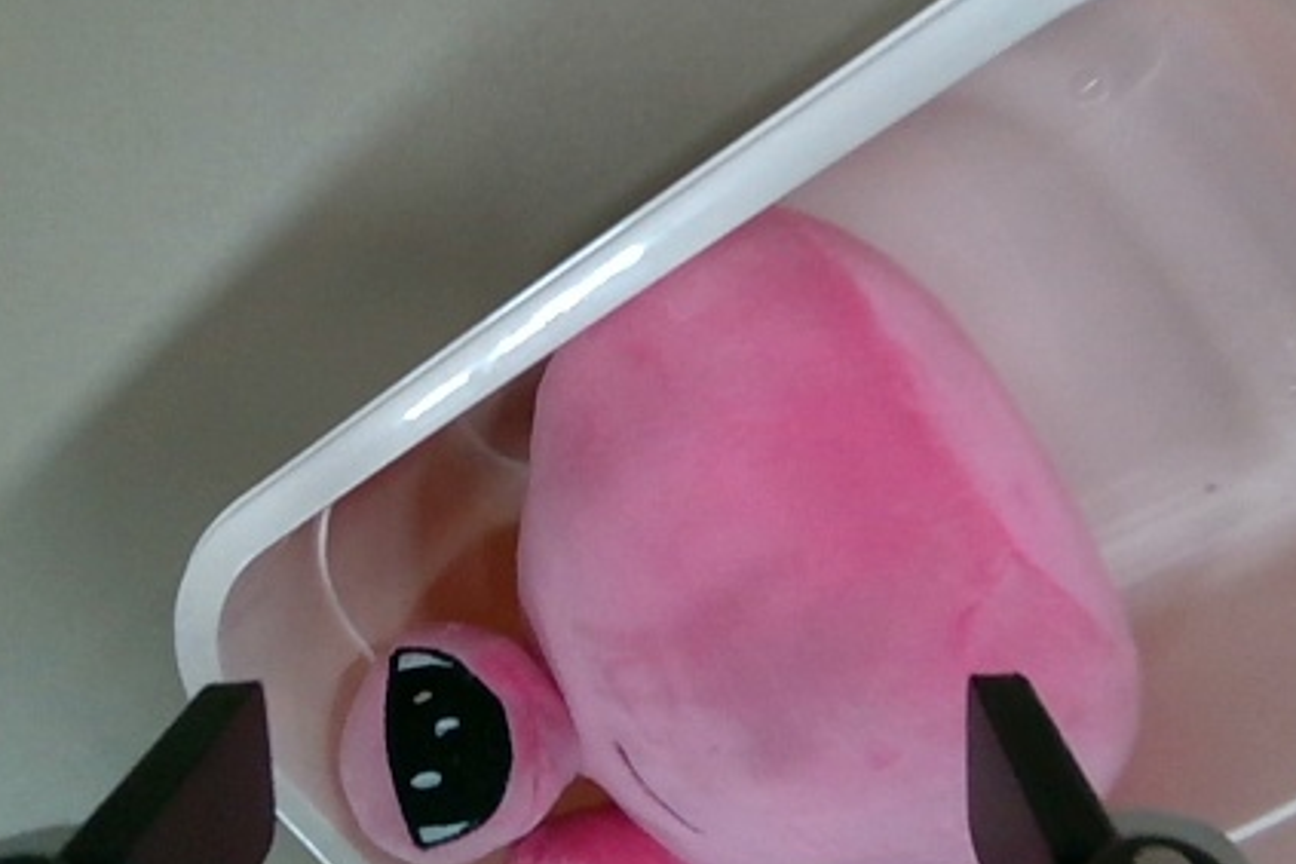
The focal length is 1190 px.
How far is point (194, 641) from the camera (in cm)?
29.0
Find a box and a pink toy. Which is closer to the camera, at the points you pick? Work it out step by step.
Box: at (1227, 163), depth ≈ 32.6 cm
Pink toy: at (798, 522), depth ≈ 25.8 cm
Compare the depths: 25.8 < 32.6
Closer to the camera: pink toy
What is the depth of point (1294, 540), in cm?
34.3
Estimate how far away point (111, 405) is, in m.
0.445
